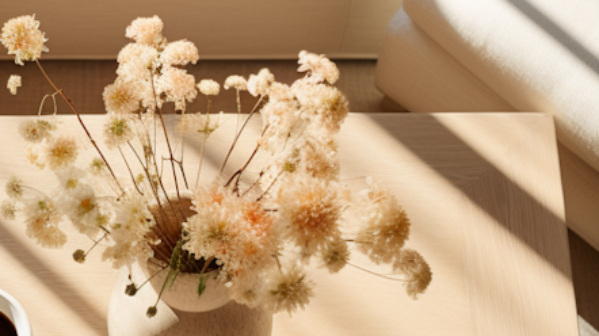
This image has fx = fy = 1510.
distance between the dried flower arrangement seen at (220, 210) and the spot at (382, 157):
2.0 ft
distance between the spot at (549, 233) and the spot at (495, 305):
0.4 ft
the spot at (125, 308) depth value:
5.4 ft
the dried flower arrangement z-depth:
4.4 ft
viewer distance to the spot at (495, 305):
6.0 ft
